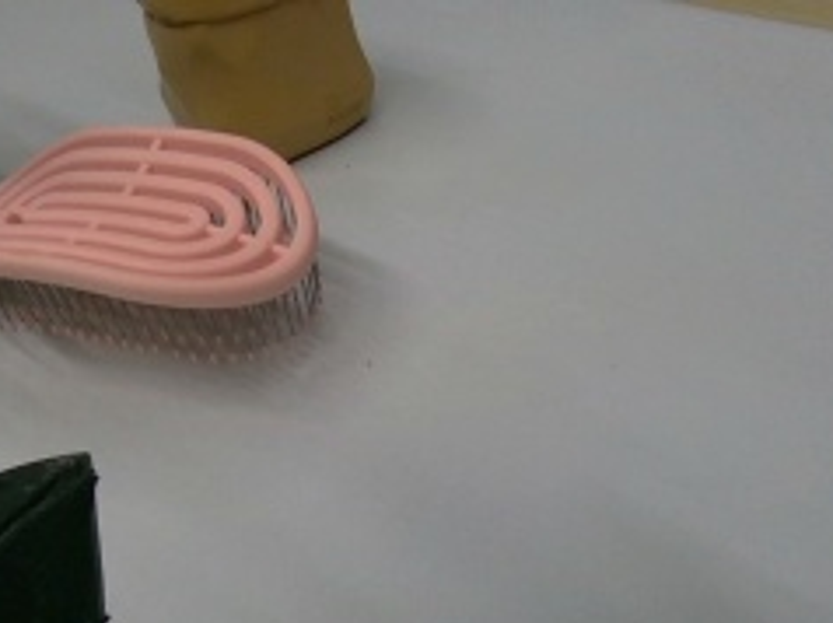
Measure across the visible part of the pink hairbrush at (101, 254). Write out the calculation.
True span ≈ 7.0 cm
Endpoints: (101, 131), (101, 337)
Span in the image = 337 − 131 = 206 px
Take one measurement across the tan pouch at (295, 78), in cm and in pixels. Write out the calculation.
True span ≈ 8.2 cm
Endpoints: (162, 78), (372, 78)
Span in the image = 372 − 162 = 210 px
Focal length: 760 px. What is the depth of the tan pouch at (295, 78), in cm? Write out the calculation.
Depth = focal length × true span / span in the image = 760 × 8.2 / 210 = 29.7 cm
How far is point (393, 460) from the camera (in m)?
0.199
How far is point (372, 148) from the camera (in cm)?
30.7
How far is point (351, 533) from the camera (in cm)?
18.6
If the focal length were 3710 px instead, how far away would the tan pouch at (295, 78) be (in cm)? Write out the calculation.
Depth = focal length × true span / span in the image = 3710 × 8.2 / 210 = 144.9 cm
